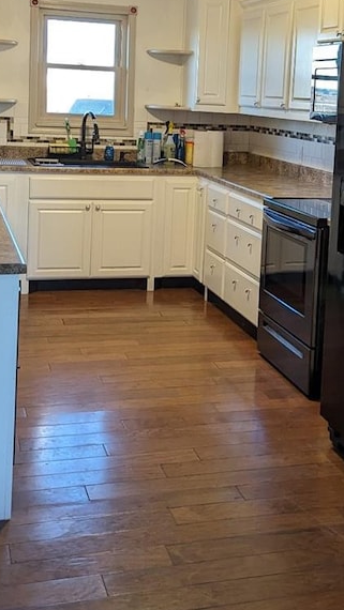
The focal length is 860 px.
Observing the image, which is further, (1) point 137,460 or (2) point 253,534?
(1) point 137,460

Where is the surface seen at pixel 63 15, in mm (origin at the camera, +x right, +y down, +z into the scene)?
(-844, -2241, 6487)

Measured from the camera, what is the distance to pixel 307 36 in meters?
4.97

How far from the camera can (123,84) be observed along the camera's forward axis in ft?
22.1

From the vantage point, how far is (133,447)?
3.65 metres

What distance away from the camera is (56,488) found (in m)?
3.30

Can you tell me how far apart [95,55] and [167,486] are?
4293mm

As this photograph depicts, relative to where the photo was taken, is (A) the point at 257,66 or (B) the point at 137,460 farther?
(A) the point at 257,66

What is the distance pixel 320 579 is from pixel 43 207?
3.80 meters

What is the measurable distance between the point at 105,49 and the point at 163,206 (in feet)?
4.79

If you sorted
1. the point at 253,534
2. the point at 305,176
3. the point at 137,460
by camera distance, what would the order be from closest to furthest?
the point at 253,534 → the point at 137,460 → the point at 305,176

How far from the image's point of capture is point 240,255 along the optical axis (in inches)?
210

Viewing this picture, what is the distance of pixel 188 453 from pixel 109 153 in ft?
11.4

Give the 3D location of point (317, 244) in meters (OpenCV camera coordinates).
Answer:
(0.70, -0.29, 4.08)

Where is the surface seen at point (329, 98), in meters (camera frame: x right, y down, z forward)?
(0.85, -1.11, 4.49)

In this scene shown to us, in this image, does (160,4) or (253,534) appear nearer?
(253,534)

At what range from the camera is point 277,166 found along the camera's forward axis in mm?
6317

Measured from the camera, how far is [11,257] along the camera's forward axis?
9.54ft

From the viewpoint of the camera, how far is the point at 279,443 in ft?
12.3

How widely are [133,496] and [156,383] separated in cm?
122

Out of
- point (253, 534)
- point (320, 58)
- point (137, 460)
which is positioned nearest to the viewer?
point (253, 534)

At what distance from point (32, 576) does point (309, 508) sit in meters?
1.02

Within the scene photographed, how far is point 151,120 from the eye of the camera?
688cm
